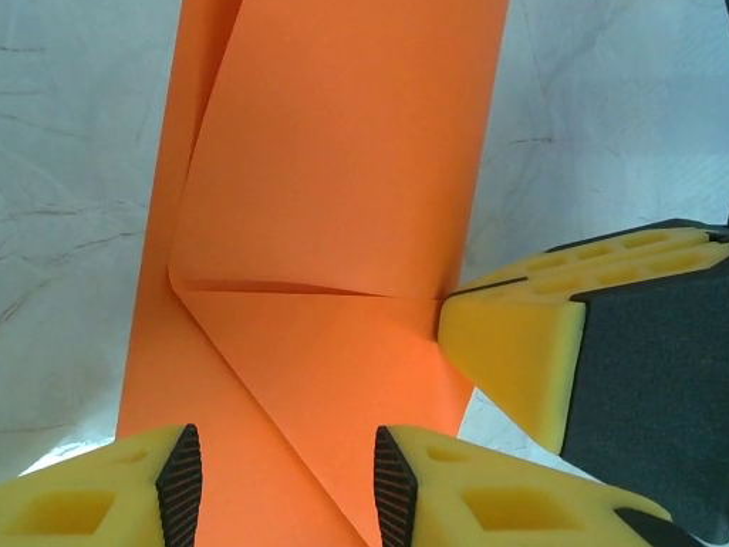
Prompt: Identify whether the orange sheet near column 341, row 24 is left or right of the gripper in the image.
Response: Right

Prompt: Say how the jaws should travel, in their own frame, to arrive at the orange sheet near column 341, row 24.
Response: Right: 13 mm, then up: 62 mm, then forward: 66 mm

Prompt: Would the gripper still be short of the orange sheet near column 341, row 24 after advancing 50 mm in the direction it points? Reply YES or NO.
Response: YES

